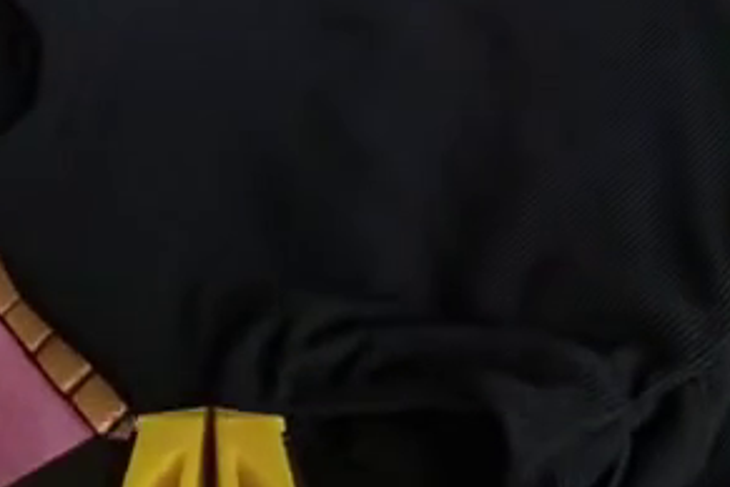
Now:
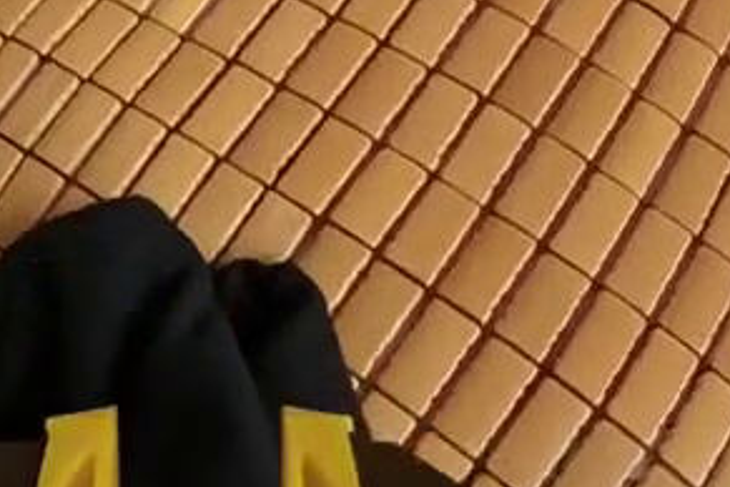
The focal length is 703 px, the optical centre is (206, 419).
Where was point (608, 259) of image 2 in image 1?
out of view
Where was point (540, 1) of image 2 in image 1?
out of view
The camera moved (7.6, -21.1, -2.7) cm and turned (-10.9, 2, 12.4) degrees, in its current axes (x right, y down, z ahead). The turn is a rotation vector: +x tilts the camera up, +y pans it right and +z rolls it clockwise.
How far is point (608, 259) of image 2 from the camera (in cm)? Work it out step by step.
In image 1: out of view, so can't triangulate
Depth by eye ≈ 26.4 cm
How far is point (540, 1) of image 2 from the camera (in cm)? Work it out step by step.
In image 1: out of view, so can't triangulate
Depth by eye ≈ 27.5 cm
